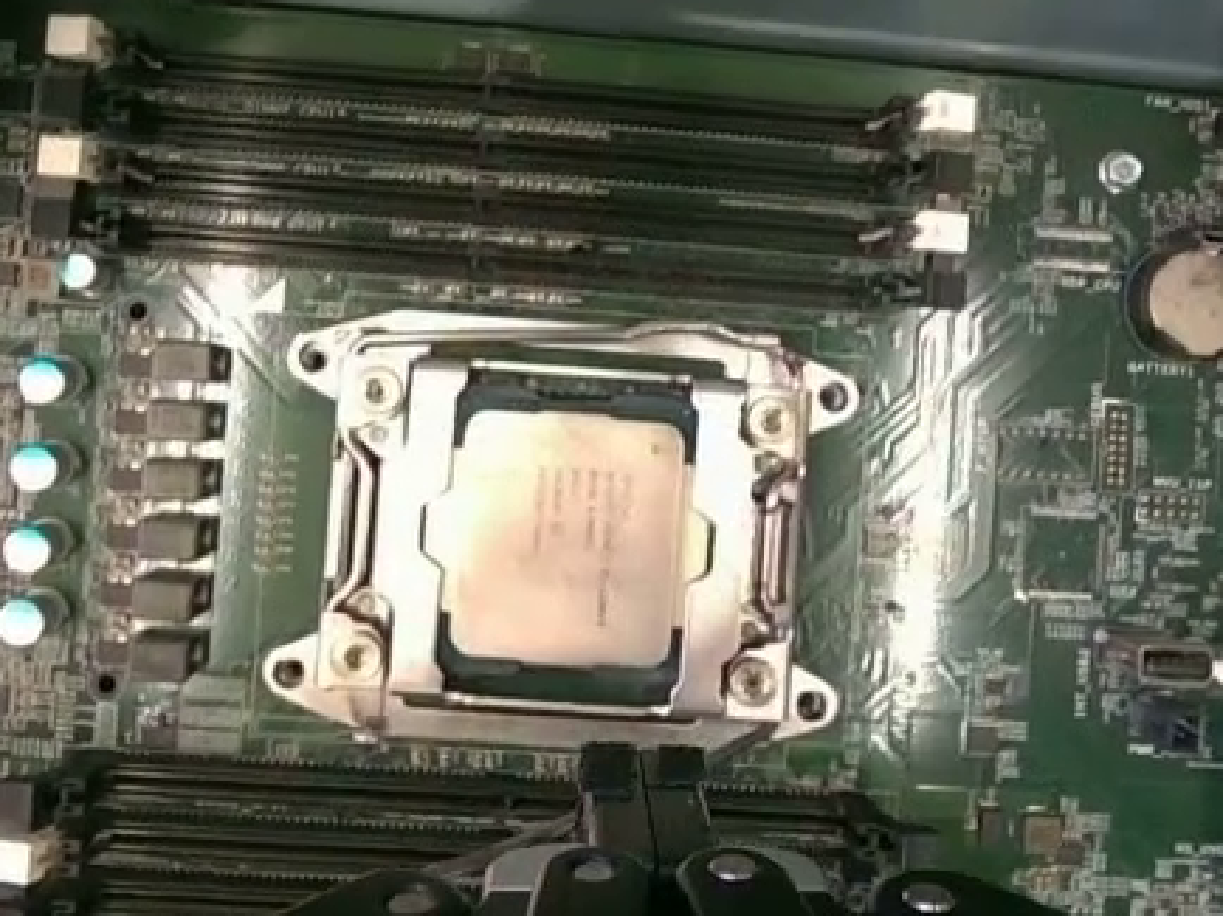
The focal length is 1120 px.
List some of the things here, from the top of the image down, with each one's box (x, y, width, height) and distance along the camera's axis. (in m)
- cylindrical capacitor: [59, 251, 45, 45]; 0.190 m
- silver cpu processor: [262, 310, 597, 440]; 0.193 m
- cylindrical capacitor: [17, 355, 70, 51]; 0.189 m
- cylindrical capacitor: [8, 440, 71, 53]; 0.189 m
- cylindrical capacitor: [0, 519, 76, 59]; 0.188 m

